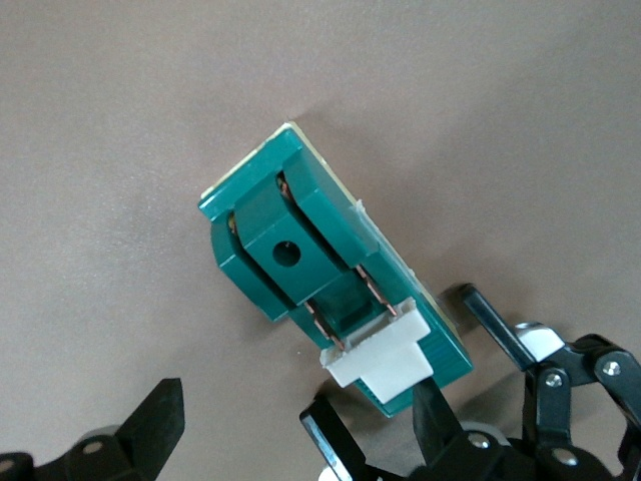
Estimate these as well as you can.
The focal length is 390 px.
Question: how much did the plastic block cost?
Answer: can't tell from the photo.

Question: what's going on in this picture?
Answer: a teal plastic block with a white piece and some copper-coloured metal strips sits on a plain greyish surface, with black gripper parts at the bottom of the view.

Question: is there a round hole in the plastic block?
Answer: yes, there's a dark round hole in it.

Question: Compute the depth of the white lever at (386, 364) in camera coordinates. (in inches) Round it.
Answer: 5 inches.

